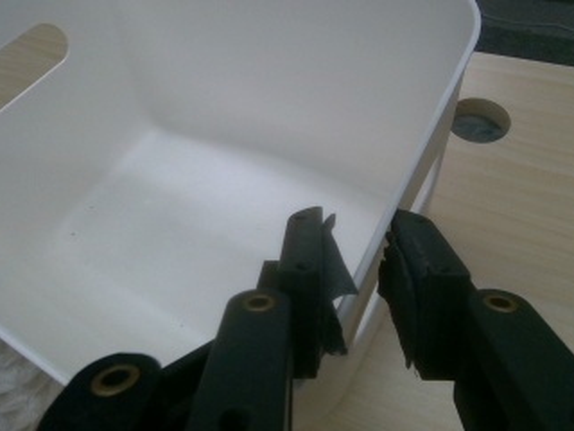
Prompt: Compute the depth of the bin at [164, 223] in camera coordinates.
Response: 11.4 inches

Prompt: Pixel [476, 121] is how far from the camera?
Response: 12.3 inches

